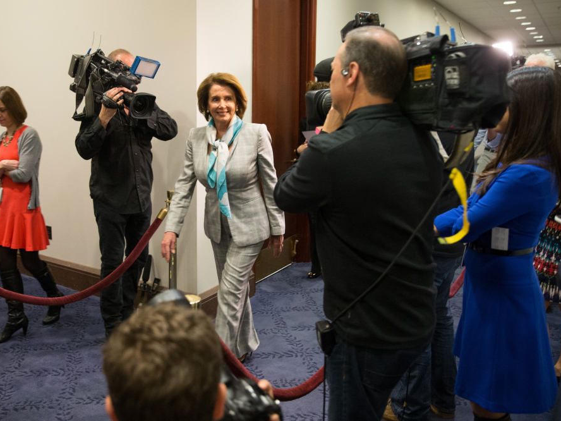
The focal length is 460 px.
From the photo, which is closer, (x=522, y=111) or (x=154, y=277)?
(x=522, y=111)

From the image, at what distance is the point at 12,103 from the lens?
300 cm

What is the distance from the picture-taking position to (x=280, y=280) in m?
4.17

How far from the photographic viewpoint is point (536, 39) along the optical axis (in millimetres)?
13390

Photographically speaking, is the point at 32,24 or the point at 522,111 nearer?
the point at 522,111

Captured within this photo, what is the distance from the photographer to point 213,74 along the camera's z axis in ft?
8.50

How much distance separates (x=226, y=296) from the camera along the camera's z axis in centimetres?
247

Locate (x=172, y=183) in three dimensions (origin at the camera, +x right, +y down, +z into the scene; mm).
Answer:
(-765, -189, 3257)

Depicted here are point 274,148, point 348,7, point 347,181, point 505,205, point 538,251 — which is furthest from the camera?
point 348,7

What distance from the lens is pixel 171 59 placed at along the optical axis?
3.08 metres

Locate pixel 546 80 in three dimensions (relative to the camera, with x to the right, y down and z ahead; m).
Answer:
(0.85, -0.42, 1.51)

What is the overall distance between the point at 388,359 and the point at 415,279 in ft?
0.73

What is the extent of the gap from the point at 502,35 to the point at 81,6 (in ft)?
40.4

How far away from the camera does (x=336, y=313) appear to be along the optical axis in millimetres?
1267

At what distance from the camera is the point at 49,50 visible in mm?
3695

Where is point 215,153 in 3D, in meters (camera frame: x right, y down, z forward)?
(-0.35, -0.30, 2.47)

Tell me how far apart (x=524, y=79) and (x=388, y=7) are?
18.0 ft

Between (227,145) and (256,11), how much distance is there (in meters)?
1.60

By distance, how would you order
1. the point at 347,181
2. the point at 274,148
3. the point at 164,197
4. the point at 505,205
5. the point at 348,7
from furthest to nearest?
the point at 348,7 > the point at 274,148 > the point at 164,197 > the point at 505,205 > the point at 347,181

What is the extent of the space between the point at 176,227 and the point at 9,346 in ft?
4.68

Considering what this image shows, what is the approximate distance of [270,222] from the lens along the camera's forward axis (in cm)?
263

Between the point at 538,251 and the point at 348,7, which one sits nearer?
the point at 538,251

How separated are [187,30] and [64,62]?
4.21ft
